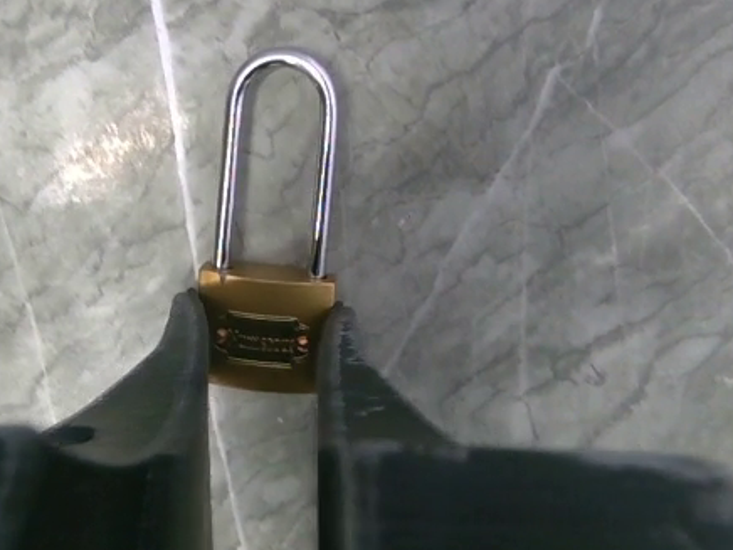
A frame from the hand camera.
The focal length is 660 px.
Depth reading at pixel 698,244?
The estimated depth of pixel 698,244 from the camera is 15.9 cm.
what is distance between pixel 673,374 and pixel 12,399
Pixel 12,399 lies at a distance from pixel 673,374 of about 16.0 cm.
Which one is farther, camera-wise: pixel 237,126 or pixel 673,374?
Of pixel 237,126 and pixel 673,374, the one sitting further away is pixel 673,374.
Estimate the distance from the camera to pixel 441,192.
The photo places pixel 441,192 at a depth of 15.0 cm.
